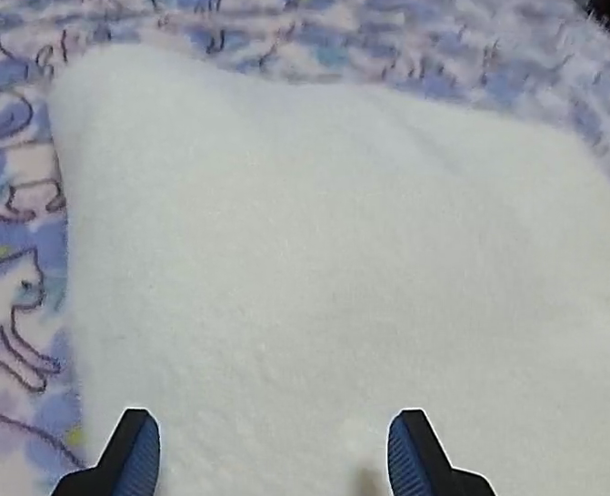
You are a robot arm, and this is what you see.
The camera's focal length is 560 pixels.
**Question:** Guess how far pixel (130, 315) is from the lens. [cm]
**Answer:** 15.6 centimetres

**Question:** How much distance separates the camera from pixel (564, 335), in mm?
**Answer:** 193 millimetres

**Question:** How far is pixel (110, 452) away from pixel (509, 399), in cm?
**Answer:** 12.4 centimetres

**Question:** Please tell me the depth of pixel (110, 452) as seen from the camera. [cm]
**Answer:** 9.1 centimetres

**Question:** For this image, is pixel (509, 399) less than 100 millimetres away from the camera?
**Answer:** no

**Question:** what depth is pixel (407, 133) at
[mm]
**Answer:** 260 millimetres

